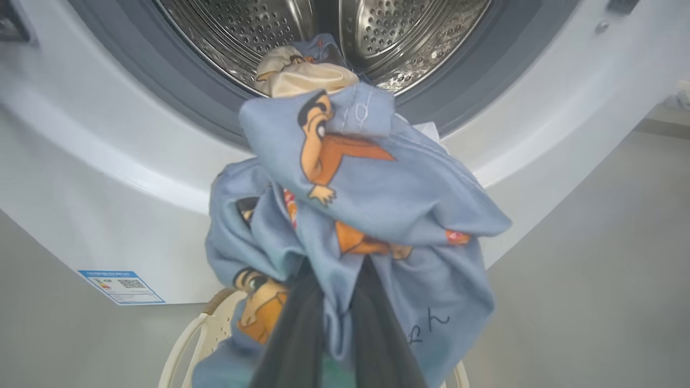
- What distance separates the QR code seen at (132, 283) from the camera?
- The depth is 13.2 in.
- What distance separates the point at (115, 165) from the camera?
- The depth is 8.3 in.
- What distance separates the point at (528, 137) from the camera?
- The depth is 9.7 in.
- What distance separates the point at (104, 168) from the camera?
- The depth is 8.1 in.
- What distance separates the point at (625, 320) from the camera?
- The depth is 19.8 in.
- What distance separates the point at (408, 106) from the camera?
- The depth is 10.4 in.
